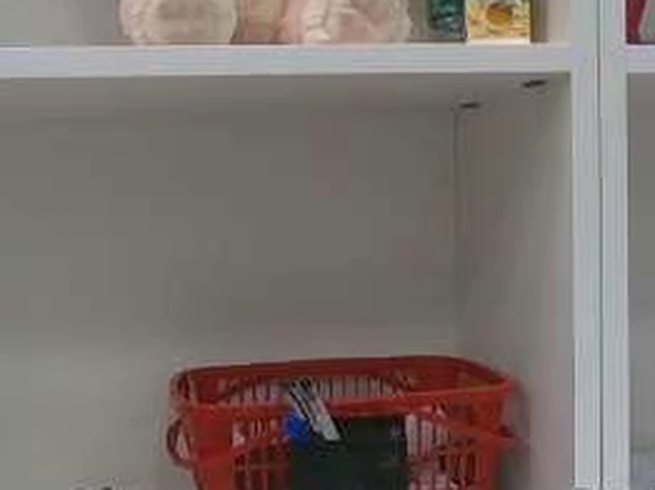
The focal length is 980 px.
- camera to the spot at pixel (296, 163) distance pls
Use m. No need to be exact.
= 0.84
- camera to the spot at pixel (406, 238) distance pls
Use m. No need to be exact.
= 0.86
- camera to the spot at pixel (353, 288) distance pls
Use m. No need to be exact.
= 0.85
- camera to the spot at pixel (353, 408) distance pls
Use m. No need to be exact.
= 0.65
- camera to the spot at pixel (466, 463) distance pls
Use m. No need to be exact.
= 0.70
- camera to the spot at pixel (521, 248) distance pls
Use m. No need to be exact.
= 0.72
